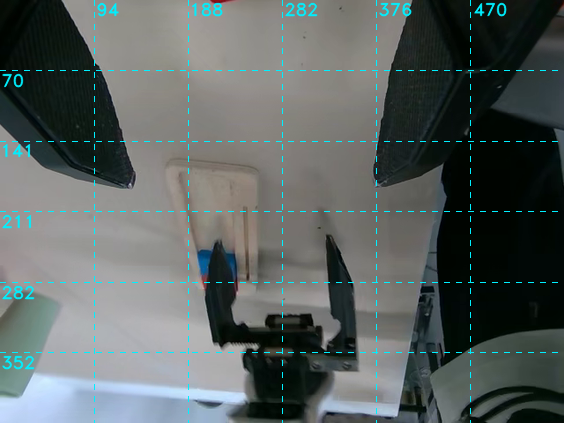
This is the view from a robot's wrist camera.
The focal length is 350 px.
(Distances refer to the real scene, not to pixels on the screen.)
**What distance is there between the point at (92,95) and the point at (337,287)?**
0.179 meters

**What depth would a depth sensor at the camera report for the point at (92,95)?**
0.082 meters

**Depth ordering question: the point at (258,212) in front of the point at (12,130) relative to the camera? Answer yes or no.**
no

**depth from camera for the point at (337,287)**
0.223 meters

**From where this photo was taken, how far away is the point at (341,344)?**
0.228 meters

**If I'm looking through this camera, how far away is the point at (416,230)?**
0.244 meters

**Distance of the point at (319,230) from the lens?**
0.251 meters

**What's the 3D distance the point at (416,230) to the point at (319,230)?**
0.068 meters

